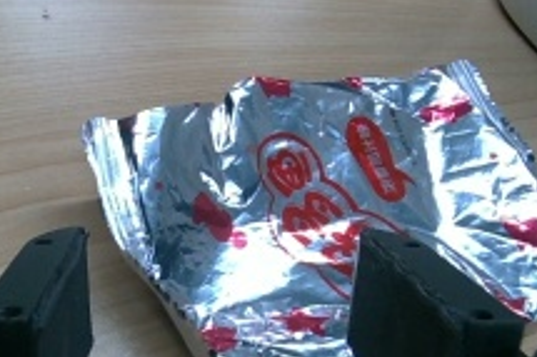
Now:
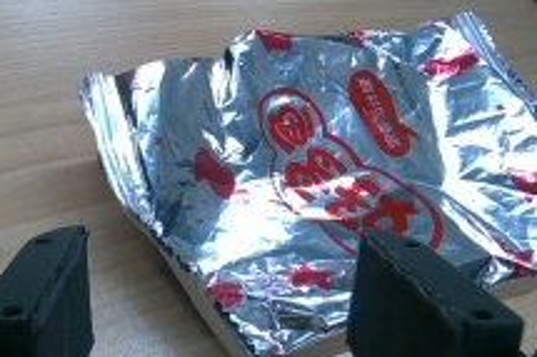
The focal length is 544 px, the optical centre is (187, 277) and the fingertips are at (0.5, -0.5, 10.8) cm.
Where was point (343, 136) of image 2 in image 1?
[340, 180]
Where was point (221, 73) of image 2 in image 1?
[221, 118]
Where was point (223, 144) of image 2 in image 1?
[222, 187]
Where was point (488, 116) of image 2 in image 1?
[481, 163]
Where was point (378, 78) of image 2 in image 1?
[375, 124]
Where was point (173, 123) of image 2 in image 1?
[173, 167]
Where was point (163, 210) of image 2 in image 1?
[161, 254]
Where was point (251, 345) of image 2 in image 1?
out of view
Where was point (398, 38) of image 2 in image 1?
[395, 85]
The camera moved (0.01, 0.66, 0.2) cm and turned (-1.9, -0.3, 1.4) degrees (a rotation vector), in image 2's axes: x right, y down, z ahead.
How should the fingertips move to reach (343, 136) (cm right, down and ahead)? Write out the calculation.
Match in image 1: (340, 180)
Lens distortion: small
Corrected for the turn = (340, 180) rotated by (1.9, 0.3, -1.4) degrees = (341, 157)
Disparity in y = 157 - 136 = 21 px
Pixels from centre = 157 - 277 = -120 px
Depth = (focal length × move down - pixels from centre × move ahead) / disparity = (544 × 0.66 - (-120) × 0.2) / 21 = (359.04 - (-24)) / 21 = 383.04 / 21 = 18.2 cm
Right of the camera = (x - centre x) × depth / focal length = (343 - 187) × 18.2 / 544 = 5.2 cm
Down from the camera = (y - centre y) × depth / focal length = (136 - 277) × 18.2 / 544 = -4.7 cm
From the fingertips = (right, down, depth) - fingertips = (5.2, -4.7, 18.2) - (0.5, -0.5, 10.8) = (4.7, -4.2, 7.4) cm
Is that point where the fingertips would close? no
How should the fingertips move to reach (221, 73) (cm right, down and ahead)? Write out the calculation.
Match in image 1: (221, 118)
Lens distortion: small
Corrected for the turn = (221, 118) rotated by (1.9, 0.3, -1.4) degrees = (220, 97)
Disparity in y = 97 - 73 = 24 px
Pixels from centre = 97 - 277 = -180 px
Depth = (focal length × move down - pixels from centre × move ahead) / disparity = (544 × 0.66 - (-180) × 0.2) / 24 = (359.04 - (-36)) / 24 = 395.04 / 24 = 16.5 cm
Right of the camera = (x - centre x) × depth / focal length = (221 - 187) × 16.5 / 544 = 1.0 cm
Down from the camera = (y - centre y) × depth / focal length = (73 - 277) × 16.5 / 544 = -6.2 cm
From the fingertips = (right, down, depth) - fingertips = (1.0, -6.2, 16.5) - (0.5, -0.5, 10.8) = (0.5, -5.7, 5.7) cm
Is that point where the fingertips would close? no
